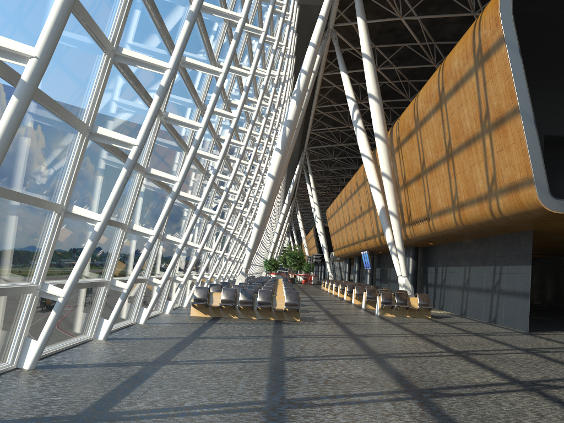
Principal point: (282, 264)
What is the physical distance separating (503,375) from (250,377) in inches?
159

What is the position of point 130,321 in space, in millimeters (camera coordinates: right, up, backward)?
(-3665, -1386, -11771)

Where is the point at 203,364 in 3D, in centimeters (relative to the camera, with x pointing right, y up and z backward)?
(-119, -152, -733)

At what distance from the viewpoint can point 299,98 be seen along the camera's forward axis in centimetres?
2054

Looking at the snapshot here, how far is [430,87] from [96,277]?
12245 millimetres

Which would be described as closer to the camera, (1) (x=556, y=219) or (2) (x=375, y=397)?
(2) (x=375, y=397)

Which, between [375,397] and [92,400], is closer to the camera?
[92,400]

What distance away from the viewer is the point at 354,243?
3643cm

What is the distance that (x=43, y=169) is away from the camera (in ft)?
19.2

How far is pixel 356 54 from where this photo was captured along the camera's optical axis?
34.7 m

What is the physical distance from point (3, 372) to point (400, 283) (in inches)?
754

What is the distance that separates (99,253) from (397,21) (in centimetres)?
2859

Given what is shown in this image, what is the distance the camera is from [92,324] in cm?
918

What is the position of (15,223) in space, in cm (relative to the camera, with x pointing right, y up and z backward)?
(-309, 47, -562)

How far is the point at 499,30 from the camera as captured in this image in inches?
429

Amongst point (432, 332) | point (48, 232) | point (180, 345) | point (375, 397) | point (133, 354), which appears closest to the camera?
point (375, 397)

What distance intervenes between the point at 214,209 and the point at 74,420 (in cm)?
1459

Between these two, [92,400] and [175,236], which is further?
[175,236]

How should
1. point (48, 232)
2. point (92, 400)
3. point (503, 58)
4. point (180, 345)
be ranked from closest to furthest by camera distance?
1. point (92, 400)
2. point (48, 232)
3. point (180, 345)
4. point (503, 58)

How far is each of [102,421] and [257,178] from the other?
27.2 m

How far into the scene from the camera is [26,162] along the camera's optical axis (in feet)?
18.0

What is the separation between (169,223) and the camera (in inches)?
496

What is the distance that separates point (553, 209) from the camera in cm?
1078
